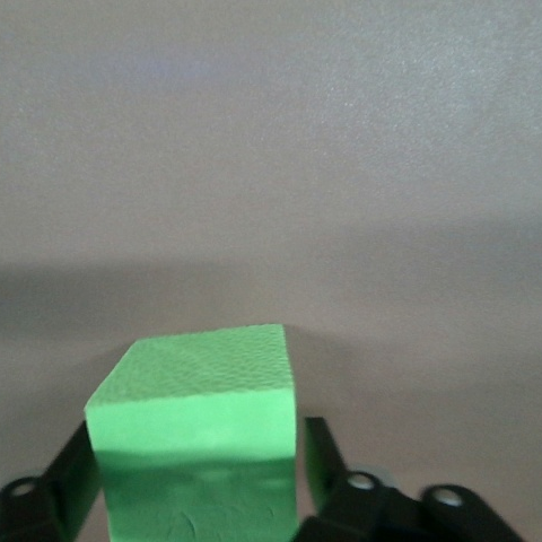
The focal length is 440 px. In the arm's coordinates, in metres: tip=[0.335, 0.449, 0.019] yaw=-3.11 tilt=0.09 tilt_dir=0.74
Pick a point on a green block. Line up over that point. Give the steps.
Green block: pixel (195, 435)
Going straight down, the gripper lands at: (205, 431)
Gap right in the image ≈ 0.003 m
Gap up in the image ≈ 0.022 m
Image right, in the arm's axes = (cos(yaw), sin(yaw)) = (cos(-3.11), sin(-3.11)) = (-1.000, -0.032)
Image up, in the arm's axes = (-sin(yaw), cos(yaw)) = (0.032, -1.000)
Move = gap right × image right + gap up × image up = 0.003 × (-1.000, -0.032) + 0.022 × (0.032, -1.000) = (-0.002, -0.022) m
New position = tip + move = (0.335, 0.449) + (-0.002, -0.022) = (0.333, 0.427) m
Distance to move = √((-0.002)² + (-0.022)²) = 0.022 m
Already lined up (within 0.02 m)? 0.022 ≥ 0.02, so no
